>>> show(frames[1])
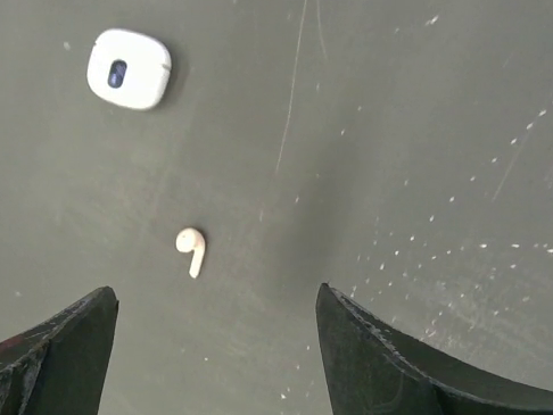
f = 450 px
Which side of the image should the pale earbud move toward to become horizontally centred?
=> right
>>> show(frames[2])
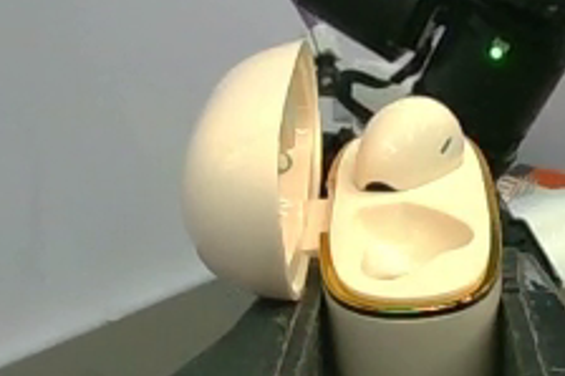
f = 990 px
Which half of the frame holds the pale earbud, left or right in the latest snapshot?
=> right
